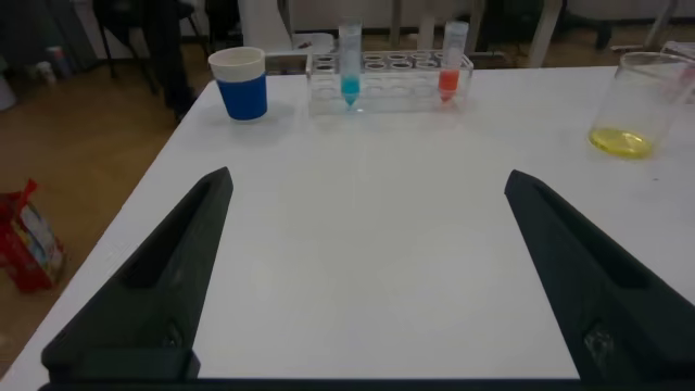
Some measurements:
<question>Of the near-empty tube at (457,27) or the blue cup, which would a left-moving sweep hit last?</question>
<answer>the blue cup</answer>
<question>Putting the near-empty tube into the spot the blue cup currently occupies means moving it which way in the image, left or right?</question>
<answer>left</answer>
